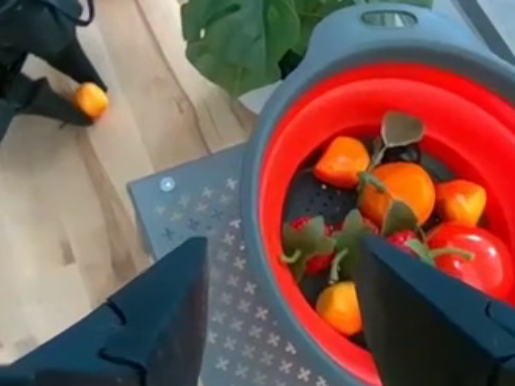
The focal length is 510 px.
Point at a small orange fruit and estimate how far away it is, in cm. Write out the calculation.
Pixel: (406, 178)
Endpoints: (360, 195), (434, 195)
Apparent span = 434 - 360 = 74 px
Real span: about 4.3 cm
Depth = focal length * real span / apparent span = 510 * 4.3 / 74 = 29.6 cm
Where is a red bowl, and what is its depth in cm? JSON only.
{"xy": [489, 142], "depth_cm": 30.7}
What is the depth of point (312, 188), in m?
0.315
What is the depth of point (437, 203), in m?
0.311
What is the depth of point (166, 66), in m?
0.505
